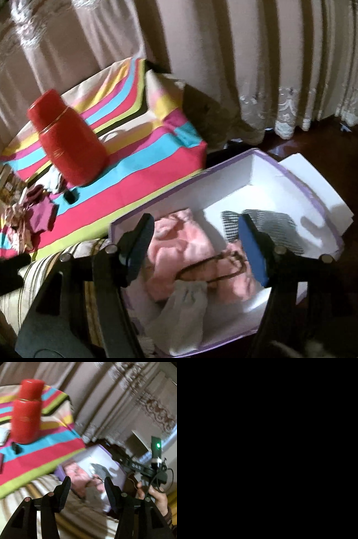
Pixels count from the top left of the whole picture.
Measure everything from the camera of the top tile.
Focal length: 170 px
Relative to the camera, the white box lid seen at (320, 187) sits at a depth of 0.304 m.
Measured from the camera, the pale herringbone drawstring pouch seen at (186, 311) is 0.193 m away.
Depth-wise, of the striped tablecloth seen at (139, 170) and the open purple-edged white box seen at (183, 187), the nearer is the open purple-edged white box.
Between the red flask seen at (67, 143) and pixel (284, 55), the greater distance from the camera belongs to pixel (284, 55).
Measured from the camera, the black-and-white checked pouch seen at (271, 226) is 0.253 m away.
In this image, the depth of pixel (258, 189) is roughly 0.346 m.
